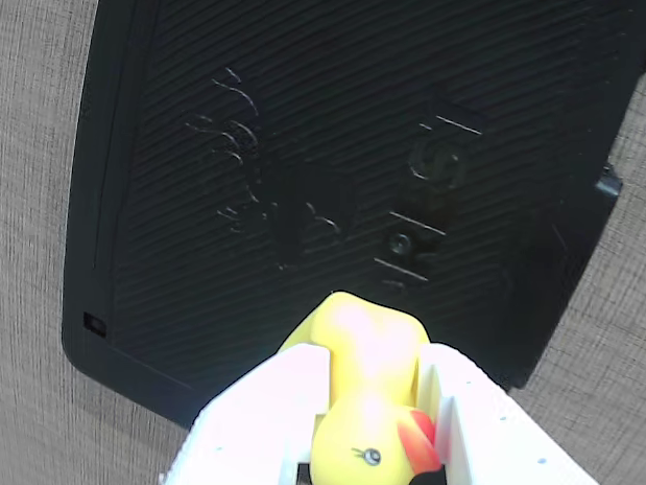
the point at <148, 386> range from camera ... 164 mm
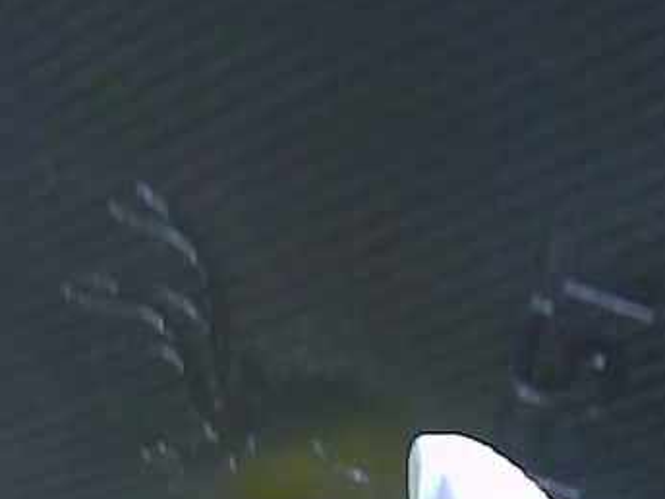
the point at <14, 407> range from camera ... 136 mm
